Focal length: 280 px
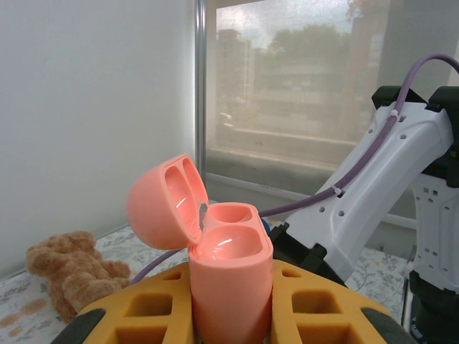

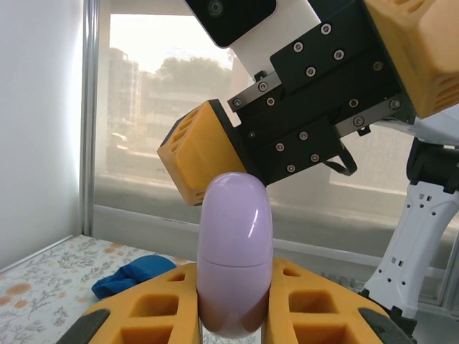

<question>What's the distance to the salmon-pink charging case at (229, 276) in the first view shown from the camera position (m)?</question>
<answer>0.06 m or so.</answer>
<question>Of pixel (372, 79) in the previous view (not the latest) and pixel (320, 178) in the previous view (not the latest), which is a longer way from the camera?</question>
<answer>pixel (320, 178) in the previous view (not the latest)</answer>
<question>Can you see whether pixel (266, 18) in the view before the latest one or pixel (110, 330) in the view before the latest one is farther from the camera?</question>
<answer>It would be pixel (266, 18) in the view before the latest one.</answer>
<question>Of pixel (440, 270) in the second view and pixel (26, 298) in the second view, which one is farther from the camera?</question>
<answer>Probably pixel (440, 270) in the second view.</answer>
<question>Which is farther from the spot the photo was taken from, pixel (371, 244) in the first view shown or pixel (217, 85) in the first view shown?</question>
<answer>Pixel (217, 85) in the first view shown sits farther back.</answer>
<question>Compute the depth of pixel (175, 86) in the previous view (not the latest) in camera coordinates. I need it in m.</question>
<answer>Looks like 0.96 m.</answer>
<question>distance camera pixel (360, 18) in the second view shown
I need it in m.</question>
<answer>0.14 m from the camera.</answer>
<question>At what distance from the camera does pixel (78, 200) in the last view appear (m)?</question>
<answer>Somewhere near 0.88 m.</answer>
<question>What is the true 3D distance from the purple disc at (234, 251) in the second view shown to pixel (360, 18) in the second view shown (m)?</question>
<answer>Straight line: 0.14 m.</answer>
